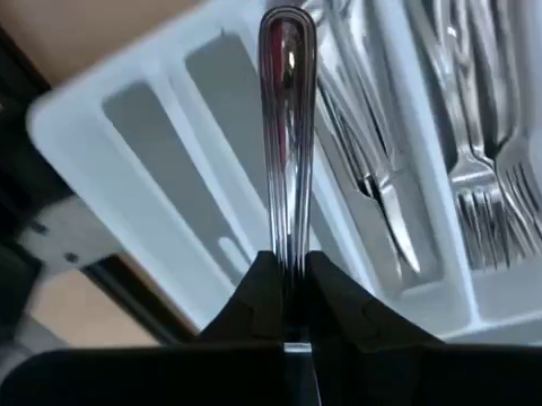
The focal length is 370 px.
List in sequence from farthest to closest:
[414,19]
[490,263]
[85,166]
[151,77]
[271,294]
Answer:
[490,263]
[85,166]
[151,77]
[414,19]
[271,294]

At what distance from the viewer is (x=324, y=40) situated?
0.19 meters

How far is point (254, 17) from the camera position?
18.6 centimetres

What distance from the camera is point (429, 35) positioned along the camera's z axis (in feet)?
0.60

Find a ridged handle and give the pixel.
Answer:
(285, 230)

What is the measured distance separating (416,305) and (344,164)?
0.462 feet

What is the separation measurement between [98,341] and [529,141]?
39.7 cm

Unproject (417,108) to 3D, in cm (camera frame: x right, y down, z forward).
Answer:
(8.0, -5.2, 20.5)

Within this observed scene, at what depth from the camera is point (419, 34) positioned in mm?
184

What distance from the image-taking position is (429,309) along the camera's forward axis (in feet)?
0.95

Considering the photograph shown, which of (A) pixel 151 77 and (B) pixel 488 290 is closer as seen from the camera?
(A) pixel 151 77

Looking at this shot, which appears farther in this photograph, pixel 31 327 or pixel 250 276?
pixel 31 327

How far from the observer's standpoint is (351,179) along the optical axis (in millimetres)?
236

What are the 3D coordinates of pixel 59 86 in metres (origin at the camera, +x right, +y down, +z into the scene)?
(-0.131, -0.072, 0.218)

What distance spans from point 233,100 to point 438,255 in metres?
0.18

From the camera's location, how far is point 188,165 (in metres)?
0.23

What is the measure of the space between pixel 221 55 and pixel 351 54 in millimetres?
69

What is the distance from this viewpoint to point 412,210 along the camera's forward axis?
0.815ft
